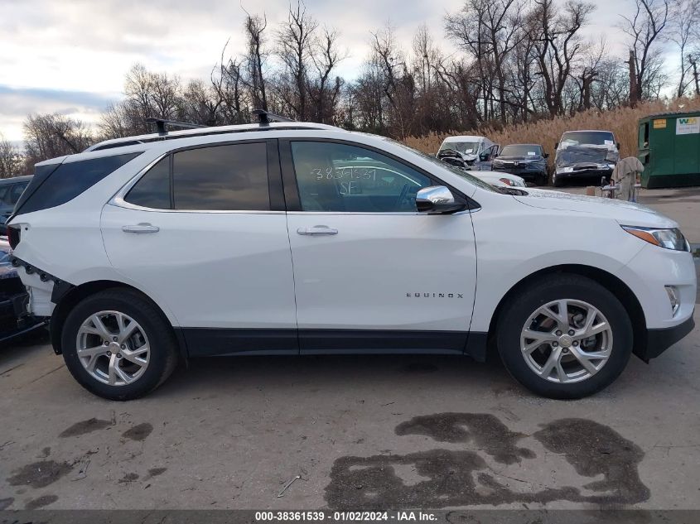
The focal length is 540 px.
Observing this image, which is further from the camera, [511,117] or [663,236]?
[511,117]

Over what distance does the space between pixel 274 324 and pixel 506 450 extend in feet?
5.41

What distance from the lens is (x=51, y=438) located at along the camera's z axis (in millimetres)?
3457

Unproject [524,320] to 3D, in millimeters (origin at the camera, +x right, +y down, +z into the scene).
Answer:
(1119, 376, 3436)

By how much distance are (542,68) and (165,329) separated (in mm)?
48245

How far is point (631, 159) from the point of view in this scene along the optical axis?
363 inches

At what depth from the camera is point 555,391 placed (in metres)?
3.51

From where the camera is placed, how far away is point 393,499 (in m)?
2.62

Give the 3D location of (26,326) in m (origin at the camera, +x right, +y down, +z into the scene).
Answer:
(-3.05, 0.61, 5.06)

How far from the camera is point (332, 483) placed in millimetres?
2789

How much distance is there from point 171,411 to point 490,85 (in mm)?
46149

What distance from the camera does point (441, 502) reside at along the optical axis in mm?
2586

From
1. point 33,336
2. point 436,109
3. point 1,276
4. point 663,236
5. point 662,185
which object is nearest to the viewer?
point 663,236

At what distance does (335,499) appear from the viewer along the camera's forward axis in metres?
2.66

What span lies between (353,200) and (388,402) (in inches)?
55.0

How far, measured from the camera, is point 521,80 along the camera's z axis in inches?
1837

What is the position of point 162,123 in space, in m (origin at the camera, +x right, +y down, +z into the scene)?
(-1.45, -1.07, 4.15)

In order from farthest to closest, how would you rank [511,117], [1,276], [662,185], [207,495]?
1. [511,117]
2. [662,185]
3. [1,276]
4. [207,495]

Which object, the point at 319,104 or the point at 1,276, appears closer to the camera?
the point at 1,276

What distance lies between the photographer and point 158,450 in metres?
3.21

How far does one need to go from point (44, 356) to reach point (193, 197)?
8.73 feet

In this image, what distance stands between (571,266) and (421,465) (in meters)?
1.58

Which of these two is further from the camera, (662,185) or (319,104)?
(319,104)
